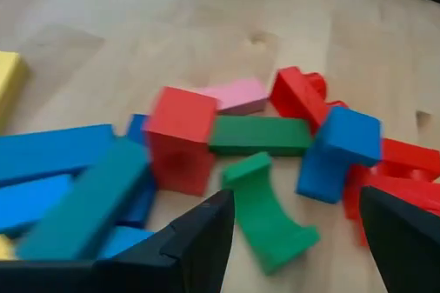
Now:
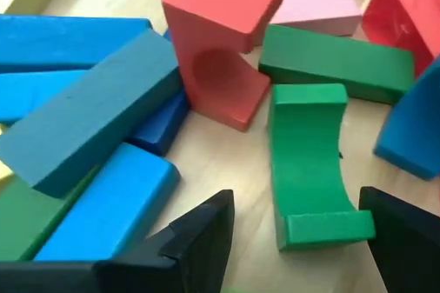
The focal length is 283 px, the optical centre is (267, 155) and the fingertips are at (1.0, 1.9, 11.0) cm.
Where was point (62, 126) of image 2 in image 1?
[70, 223]
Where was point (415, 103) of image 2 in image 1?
[314, 156]
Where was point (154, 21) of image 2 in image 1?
[113, 122]
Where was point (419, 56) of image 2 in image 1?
[311, 123]
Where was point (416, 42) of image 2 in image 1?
[307, 114]
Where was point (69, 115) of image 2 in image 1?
[73, 214]
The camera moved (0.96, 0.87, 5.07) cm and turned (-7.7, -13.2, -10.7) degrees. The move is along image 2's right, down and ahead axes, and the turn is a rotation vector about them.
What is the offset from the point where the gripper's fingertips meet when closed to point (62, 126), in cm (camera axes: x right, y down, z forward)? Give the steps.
Match in image 1: (70, 223)
Lens distortion: small
Corrected for the turn = (70, 223) rotated by (7.7, 13.2, 10.7) degrees = (152, 151)
Parallax in x = 152 - 62 = 90 px
Pixels from centre = 152 - 267 = -115 px
Depth = (focal length * move right - pixels from centre * move ahead) / parallax = (283 * 0.96 - (-115) * 5.07) / 90 = (271.68 - (-583.05)) / 90 = 854.73 / 90 = 9.5 cm
Right of the camera = (x - centre x) * depth / focal length = (62 - 267) * 9.5 / 283 = -6.9 cm
Down from the camera = (y - centre y) * depth / focal length = (126 - 155) * 9.5 / 283 = -1.0 cm
Offset = (right, down, depth) - fingertips = (-6.9, -1.0, 9.5) - (1.0, 1.9, 11.0) = (-7.9, -2.9, -1.5) cm
Between the fingers? no
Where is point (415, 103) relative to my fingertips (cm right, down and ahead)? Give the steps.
Match in image 1: (314, 156)
Lens distortion: small
Corrected for the turn = (314, 156) rotated by (7.7, 13.2, 10.7) degrees = (388, 132)
Parallax in y = 132 - 103 = 29 px
Pixels from centre = 132 - 155 = -23 px
Depth = (focal length * move down - pixels from centre * move ahead) / parallax = (283 * 0.87 - (-23) * 5.07) / 29 = (246.21 - (-116.61)) / 29 = 362.82 / 29 = 12.5 cm
Right of the camera = (x - centre x) * depth / focal length = (415 - 267) * 12.5 / 283 = 6.5 cm
Down from the camera = (y - centre y) * depth / focal length = (103 - 155) * 12.5 / 283 = -2.3 cm
Offset = (right, down, depth) - fingertips = (6.5, -2.3, 12.5) - (1.0, 1.9, 11.0) = (5.5, -4.2, 1.5) cm
Between the fingers? no
